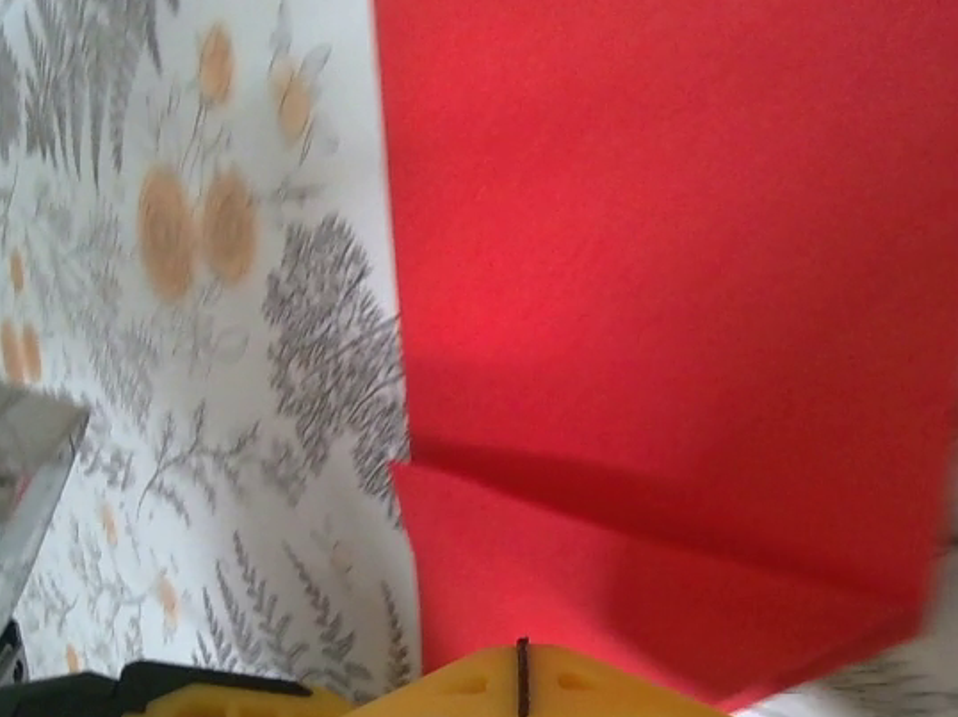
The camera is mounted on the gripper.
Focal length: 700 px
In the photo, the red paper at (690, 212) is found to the right of the gripper.
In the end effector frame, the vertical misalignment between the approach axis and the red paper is 0.057 m up.
